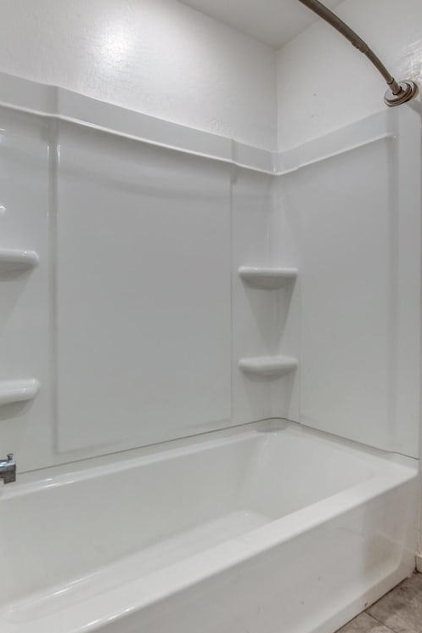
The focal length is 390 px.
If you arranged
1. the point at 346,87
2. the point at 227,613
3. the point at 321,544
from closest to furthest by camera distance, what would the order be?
the point at 227,613, the point at 321,544, the point at 346,87

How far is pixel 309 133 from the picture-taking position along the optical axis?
6.37 feet

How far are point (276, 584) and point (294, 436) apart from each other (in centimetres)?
90

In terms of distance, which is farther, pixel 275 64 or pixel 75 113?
pixel 275 64

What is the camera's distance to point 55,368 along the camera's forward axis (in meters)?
1.39

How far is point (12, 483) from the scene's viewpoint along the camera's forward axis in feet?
4.23

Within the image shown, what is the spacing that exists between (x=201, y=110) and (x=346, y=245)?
916mm

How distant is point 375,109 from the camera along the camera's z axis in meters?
1.68

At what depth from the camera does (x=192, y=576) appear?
3.03 ft

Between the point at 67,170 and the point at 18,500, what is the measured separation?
3.77ft

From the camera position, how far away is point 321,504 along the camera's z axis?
50.4 inches

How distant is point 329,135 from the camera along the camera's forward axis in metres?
1.81

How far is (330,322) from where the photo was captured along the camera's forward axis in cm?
184

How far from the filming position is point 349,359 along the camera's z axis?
5.80ft

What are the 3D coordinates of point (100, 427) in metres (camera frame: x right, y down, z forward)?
(-0.43, 0.43, 1.51)

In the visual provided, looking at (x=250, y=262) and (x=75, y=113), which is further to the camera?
(x=250, y=262)

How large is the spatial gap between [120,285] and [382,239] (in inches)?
42.7

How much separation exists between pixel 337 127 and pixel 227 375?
4.15ft

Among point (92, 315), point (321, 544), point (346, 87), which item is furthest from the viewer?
point (346, 87)

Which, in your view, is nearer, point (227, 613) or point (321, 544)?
point (227, 613)

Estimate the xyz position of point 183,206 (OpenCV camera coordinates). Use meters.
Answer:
(-0.12, -0.48, 1.69)

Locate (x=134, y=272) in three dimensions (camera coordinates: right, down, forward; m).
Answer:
(-0.31, -0.18, 1.57)

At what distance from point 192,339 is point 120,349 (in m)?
0.35
